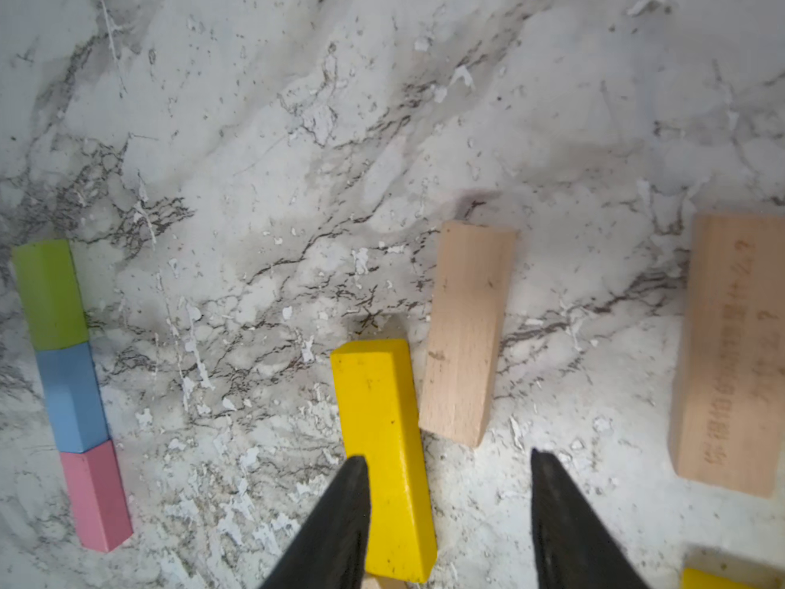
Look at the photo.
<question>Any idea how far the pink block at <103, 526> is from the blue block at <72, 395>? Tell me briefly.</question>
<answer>About 7.8 cm.</answer>
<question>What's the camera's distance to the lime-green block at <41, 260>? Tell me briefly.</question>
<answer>Maybe 22.9 cm.</answer>
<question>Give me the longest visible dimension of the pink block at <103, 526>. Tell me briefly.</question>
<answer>Around 5.9 cm long.</answer>
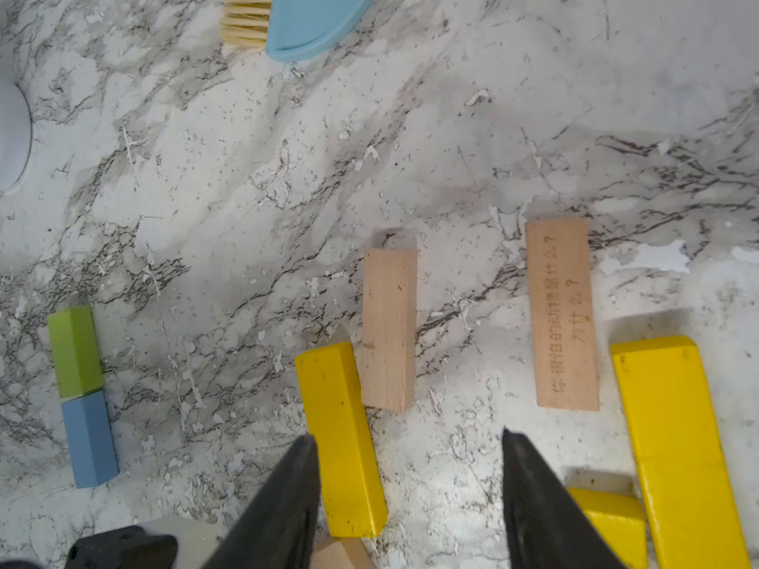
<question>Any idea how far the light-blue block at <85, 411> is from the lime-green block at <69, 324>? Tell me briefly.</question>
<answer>About 6.0 cm.</answer>
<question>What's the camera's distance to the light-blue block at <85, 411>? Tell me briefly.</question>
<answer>Maybe 28.2 cm.</answer>
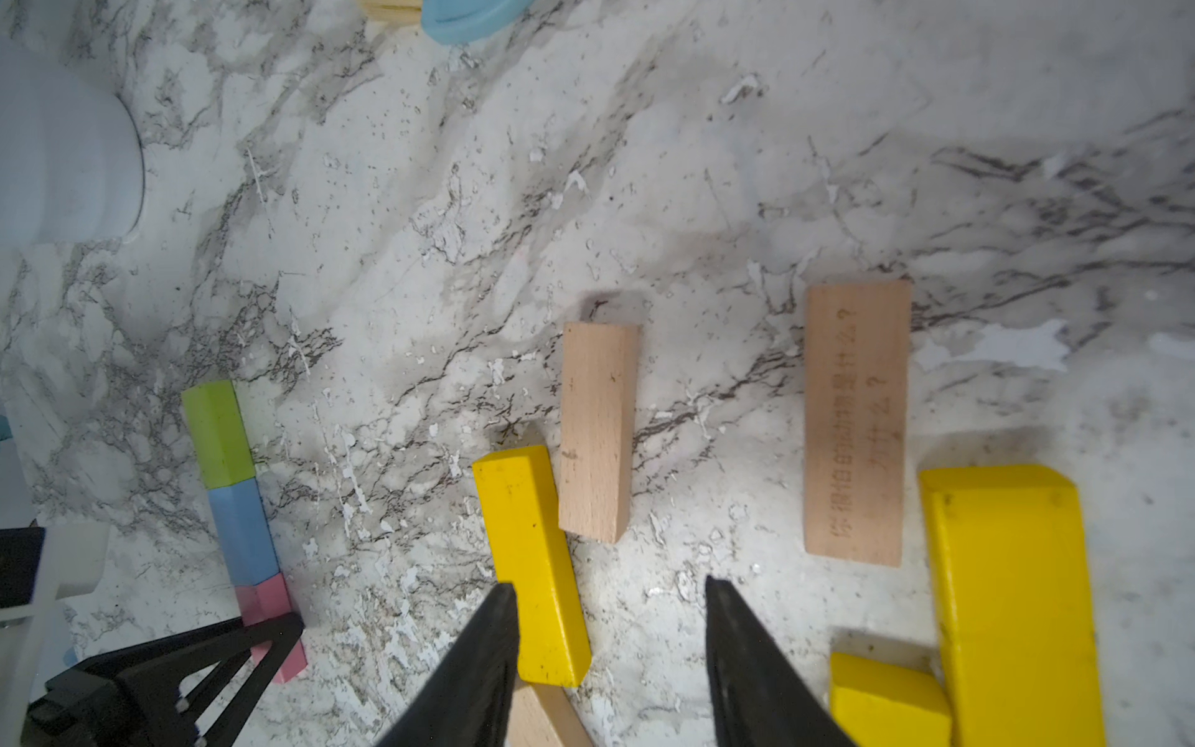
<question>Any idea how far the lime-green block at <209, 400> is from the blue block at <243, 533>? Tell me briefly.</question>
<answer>About 7.8 cm.</answer>
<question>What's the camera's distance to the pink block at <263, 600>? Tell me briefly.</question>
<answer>Maybe 25.8 cm.</answer>
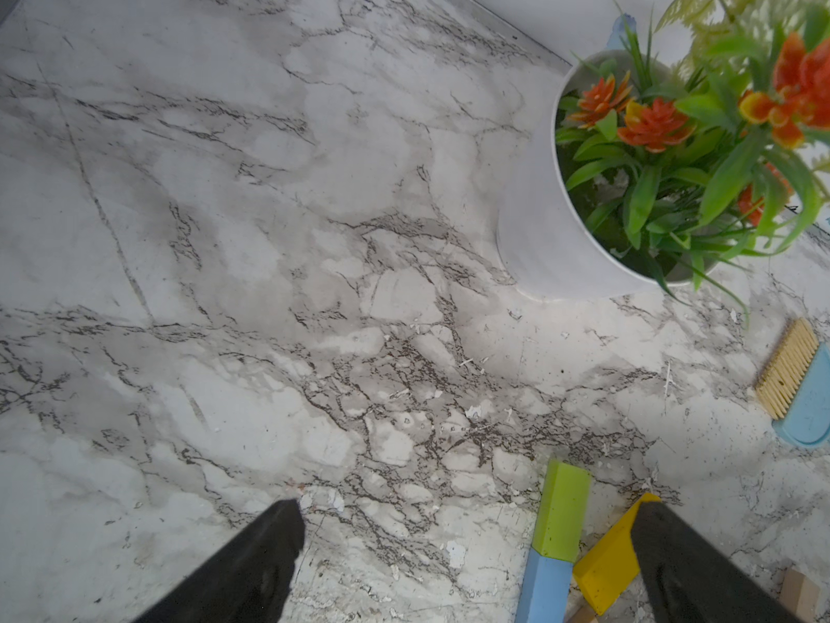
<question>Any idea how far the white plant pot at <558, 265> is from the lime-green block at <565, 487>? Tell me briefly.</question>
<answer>About 15.7 cm.</answer>
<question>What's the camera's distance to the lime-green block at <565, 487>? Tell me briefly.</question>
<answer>Maybe 25.9 cm.</answer>
